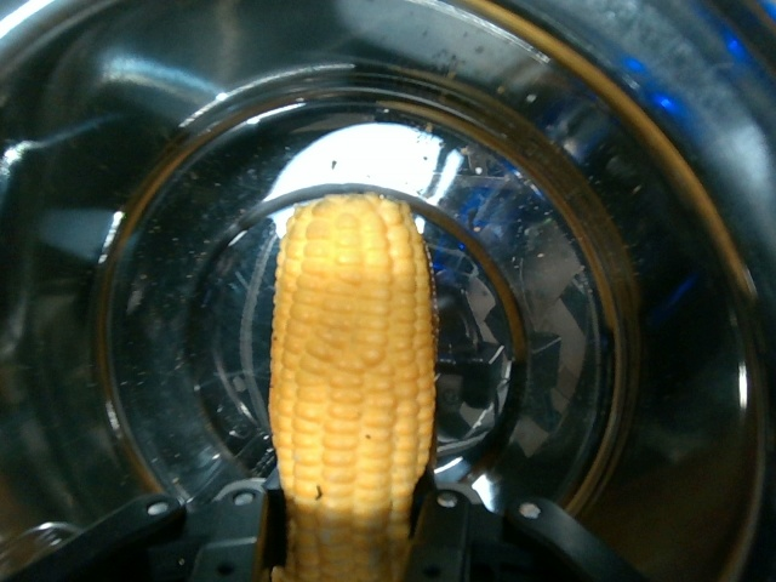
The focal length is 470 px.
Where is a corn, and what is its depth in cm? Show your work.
Location: (354, 340)
Endpoints: (271, 386), (433, 390)
Span in the image = sqrt((433 - 271)^2 + (390 - 386)^2) = 162 px
Real span ≈ 4.2 cm
Depth = focal length * real span / span in the image = 470 * 4.2 / 162 = 12.2 cm
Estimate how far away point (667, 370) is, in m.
0.175
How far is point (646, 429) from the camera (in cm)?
17.9
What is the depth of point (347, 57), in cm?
16.3
